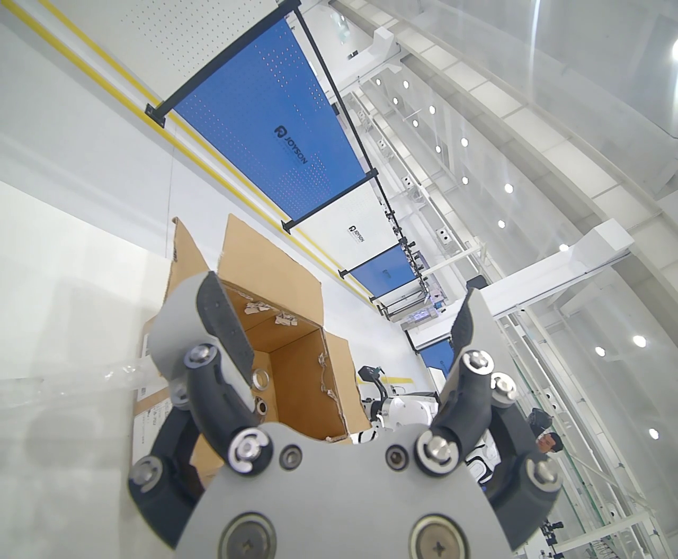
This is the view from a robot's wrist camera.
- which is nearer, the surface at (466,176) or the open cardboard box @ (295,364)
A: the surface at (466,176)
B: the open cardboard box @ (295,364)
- B: the open cardboard box @ (295,364)
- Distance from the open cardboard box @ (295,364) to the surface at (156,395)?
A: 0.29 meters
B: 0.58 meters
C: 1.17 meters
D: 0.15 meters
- A: 0.29 meters
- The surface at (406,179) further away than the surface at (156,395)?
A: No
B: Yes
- B: Yes
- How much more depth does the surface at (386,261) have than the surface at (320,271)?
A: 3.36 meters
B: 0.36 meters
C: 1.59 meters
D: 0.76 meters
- D: 0.76 meters
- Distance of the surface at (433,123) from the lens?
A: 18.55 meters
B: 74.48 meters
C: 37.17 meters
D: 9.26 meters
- D: 9.26 meters
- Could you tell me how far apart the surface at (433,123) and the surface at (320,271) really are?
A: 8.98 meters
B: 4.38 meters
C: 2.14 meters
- A: 8.98 meters
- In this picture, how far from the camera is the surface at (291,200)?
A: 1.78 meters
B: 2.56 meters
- B: 2.56 meters
